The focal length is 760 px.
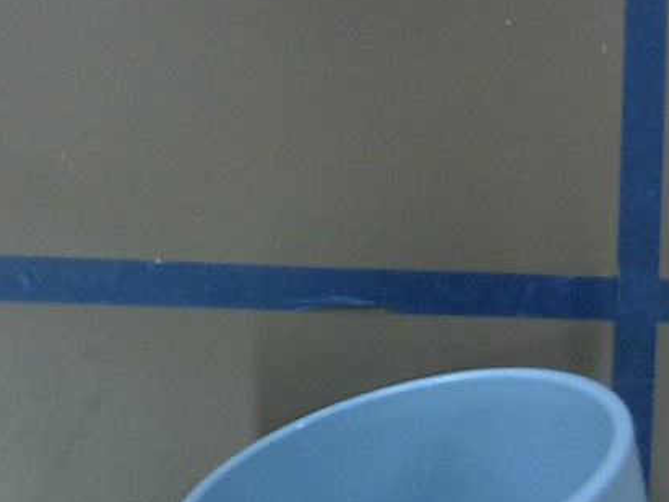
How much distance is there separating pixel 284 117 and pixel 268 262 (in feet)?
0.105

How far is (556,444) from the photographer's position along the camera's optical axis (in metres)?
0.148

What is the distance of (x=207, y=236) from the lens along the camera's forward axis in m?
0.167

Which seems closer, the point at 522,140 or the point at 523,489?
the point at 523,489

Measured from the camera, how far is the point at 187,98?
0.548 feet

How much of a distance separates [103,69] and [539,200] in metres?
0.100

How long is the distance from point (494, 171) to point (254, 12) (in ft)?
0.208

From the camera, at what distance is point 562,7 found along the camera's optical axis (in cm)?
16.9

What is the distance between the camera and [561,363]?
0.552 ft

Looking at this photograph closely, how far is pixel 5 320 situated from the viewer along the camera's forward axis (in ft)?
0.544

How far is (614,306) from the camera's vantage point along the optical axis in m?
0.168

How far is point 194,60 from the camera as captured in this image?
0.167 metres

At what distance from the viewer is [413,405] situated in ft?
0.518

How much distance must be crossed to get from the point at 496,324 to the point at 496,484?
0.117 ft

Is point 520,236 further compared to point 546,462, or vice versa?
point 520,236

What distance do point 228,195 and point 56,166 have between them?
37 mm

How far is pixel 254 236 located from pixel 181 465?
53 millimetres

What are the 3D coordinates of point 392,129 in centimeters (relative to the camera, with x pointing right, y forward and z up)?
(1.3, 16.8, 2.7)

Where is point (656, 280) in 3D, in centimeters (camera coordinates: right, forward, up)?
(7.3, 16.9, -0.7)

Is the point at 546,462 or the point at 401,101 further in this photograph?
the point at 401,101

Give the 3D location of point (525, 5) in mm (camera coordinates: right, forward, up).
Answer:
(43, 169, 55)
